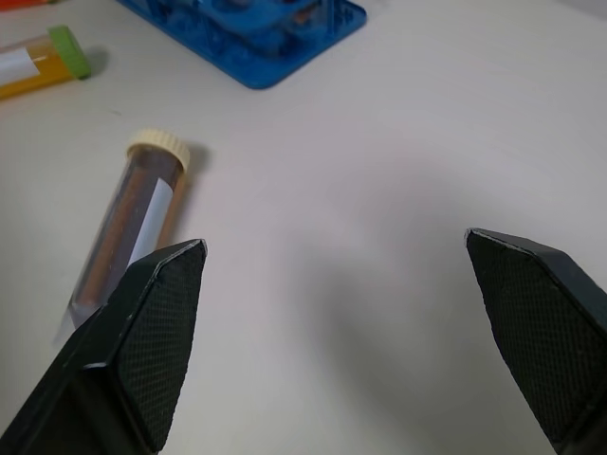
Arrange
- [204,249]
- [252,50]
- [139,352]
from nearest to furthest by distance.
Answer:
[139,352] → [204,249] → [252,50]

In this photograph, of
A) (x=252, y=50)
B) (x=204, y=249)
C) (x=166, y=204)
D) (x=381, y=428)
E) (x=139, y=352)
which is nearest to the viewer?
(x=139, y=352)

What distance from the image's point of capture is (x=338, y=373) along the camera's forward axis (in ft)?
0.509

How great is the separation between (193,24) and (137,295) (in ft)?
0.969

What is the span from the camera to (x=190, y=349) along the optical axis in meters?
0.085

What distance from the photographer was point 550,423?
0.067 meters

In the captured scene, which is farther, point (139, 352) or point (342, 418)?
point (342, 418)

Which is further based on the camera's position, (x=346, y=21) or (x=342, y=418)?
(x=346, y=21)

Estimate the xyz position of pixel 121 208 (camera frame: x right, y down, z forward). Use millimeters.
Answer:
(-89, -8, 183)

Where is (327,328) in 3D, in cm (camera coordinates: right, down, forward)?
(1.2, 4.6, 16.7)

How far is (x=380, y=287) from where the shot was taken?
175 millimetres

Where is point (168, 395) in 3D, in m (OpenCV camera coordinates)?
(-0.026, 0.033, 0.071)

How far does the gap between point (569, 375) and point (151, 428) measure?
7.2 centimetres

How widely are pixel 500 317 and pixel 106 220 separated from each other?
6.83 inches

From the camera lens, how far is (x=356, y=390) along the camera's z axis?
0.493 ft

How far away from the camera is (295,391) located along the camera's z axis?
15.1 cm

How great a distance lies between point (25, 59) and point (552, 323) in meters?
0.324

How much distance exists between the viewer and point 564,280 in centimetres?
6.6

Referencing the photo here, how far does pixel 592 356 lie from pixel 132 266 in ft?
0.270

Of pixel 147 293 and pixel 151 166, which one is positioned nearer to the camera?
pixel 147 293

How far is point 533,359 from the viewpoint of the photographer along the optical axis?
0.072m

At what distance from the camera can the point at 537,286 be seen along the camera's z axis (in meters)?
0.071

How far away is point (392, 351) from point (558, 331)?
0.098 m
